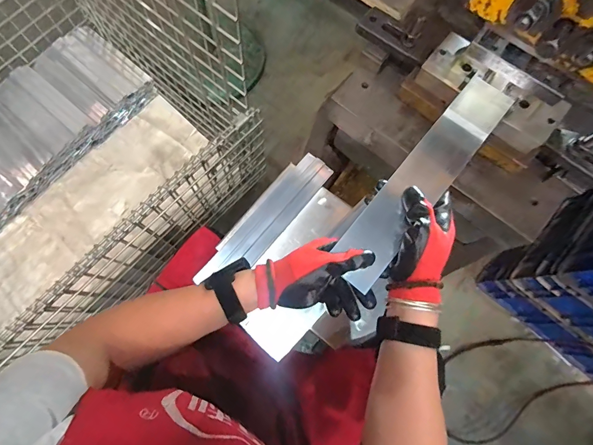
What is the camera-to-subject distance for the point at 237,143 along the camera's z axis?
2.662 ft

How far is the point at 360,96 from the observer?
55.8cm

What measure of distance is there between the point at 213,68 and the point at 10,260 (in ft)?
2.757

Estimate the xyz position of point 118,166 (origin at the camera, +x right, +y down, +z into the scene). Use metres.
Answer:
(-0.574, -0.180, 1.048)

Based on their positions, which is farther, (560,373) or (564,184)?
(560,373)

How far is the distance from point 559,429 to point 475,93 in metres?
1.095

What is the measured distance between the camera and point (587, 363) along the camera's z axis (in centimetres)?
110.2

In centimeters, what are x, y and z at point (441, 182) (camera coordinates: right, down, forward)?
(17.6, -5.0, 44.6)

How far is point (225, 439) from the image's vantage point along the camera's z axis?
0.287 m

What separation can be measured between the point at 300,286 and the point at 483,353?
41.00 inches

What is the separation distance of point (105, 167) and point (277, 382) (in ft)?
2.887

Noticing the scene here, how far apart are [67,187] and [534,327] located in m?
1.541

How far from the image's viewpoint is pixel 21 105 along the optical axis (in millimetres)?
1109

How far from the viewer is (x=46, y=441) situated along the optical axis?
0.695 ft

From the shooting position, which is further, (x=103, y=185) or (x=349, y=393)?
(x=103, y=185)

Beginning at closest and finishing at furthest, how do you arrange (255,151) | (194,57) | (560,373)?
(194,57), (255,151), (560,373)

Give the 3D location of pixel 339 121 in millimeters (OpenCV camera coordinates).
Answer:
(80, -195, 673)

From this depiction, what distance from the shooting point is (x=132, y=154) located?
1070mm

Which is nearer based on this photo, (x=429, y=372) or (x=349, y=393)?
(x=429, y=372)

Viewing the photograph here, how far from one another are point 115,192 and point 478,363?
128.0 cm

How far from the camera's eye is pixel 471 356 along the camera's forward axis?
1179 mm

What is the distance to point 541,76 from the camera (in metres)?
0.418

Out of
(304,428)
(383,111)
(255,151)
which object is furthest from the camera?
(255,151)
